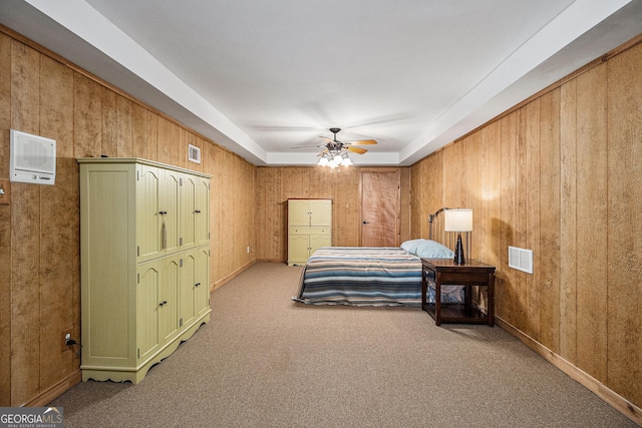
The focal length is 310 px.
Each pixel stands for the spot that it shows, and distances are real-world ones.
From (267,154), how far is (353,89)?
389 cm

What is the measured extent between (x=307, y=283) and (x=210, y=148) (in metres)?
2.56

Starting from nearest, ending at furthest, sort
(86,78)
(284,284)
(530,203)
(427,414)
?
(427,414), (86,78), (530,203), (284,284)

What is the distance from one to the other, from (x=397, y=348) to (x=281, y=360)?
1.05m

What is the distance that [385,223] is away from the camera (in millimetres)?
7367

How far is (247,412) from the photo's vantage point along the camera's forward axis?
190 cm

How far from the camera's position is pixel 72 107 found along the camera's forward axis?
7.39ft

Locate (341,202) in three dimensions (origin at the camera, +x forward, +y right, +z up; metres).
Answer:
(7.41, 0.49, 0.26)

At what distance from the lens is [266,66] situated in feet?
9.11

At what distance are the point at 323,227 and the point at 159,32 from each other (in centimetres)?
515

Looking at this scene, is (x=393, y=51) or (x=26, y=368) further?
(x=393, y=51)

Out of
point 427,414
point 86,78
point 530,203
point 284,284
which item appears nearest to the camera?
point 427,414

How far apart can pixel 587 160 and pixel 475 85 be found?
1387 millimetres

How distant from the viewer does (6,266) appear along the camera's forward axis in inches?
70.9

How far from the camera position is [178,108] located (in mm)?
3240

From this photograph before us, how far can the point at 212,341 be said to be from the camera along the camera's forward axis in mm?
2941

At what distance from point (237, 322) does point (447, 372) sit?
2182mm

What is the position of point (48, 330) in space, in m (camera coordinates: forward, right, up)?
(2.05, -1.80, -0.77)

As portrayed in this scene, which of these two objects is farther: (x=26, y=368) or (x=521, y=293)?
(x=521, y=293)

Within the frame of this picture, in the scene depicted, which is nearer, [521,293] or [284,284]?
[521,293]

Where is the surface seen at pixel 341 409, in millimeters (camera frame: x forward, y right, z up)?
(1935, 128, -1222)

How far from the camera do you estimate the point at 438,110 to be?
4012 millimetres

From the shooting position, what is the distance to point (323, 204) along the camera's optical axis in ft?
22.9
